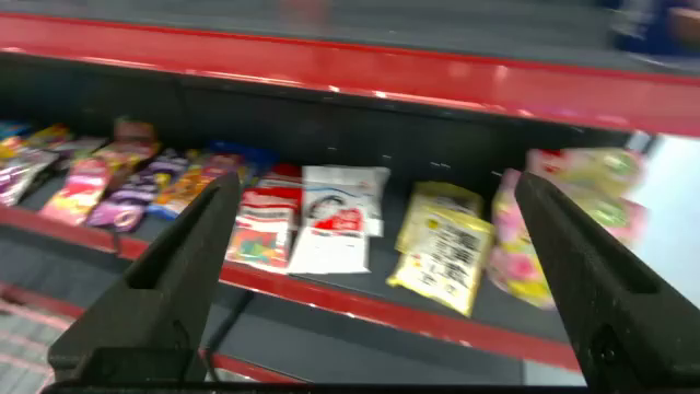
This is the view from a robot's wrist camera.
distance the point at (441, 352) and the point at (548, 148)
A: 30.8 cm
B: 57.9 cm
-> B
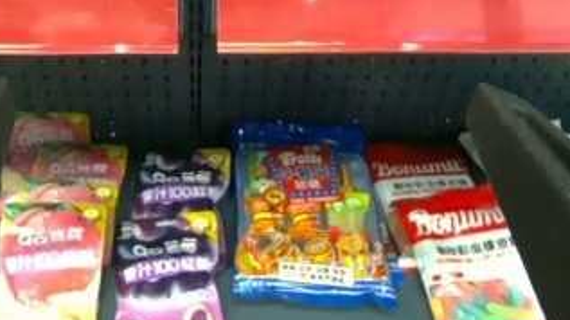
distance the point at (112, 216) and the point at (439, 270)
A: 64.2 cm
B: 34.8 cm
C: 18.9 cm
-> B
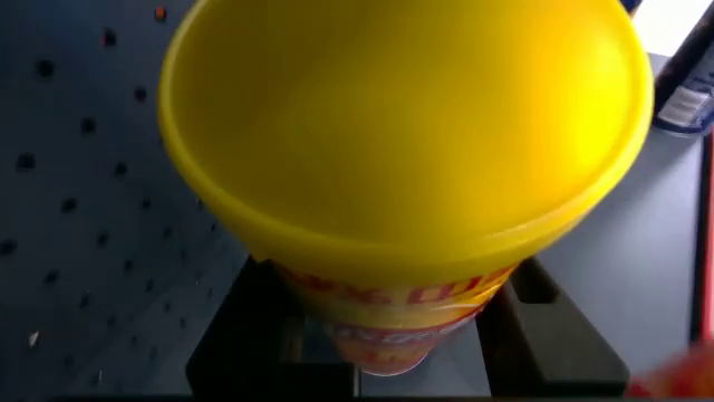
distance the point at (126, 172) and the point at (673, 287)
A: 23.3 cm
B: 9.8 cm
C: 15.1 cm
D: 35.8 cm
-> D
